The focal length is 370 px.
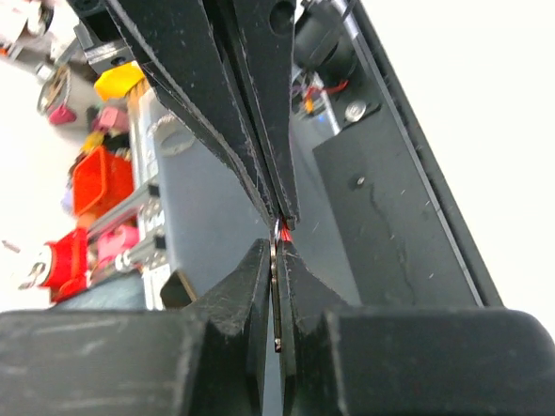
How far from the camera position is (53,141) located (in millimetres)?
2500

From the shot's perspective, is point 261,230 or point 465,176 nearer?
point 465,176

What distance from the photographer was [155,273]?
0.763 metres

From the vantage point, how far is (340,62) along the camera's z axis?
52.7 centimetres

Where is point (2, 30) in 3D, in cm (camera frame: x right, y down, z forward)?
(-93.9, -60.7, 124.4)

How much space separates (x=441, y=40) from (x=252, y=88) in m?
0.478

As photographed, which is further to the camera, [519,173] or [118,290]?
[118,290]

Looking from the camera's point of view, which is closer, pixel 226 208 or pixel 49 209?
pixel 226 208

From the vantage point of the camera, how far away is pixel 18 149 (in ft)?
7.488

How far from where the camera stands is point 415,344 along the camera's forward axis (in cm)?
3.2

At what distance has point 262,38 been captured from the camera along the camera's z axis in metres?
0.103

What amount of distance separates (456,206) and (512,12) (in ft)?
0.808

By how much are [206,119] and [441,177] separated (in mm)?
414

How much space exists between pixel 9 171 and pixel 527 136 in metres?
2.581

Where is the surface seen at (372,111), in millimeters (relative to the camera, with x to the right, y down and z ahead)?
(135, -139, 526)

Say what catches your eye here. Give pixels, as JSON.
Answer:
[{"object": "key", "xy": [277, 300]}]

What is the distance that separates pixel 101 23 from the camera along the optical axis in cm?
12.7

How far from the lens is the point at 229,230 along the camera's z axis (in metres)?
0.658
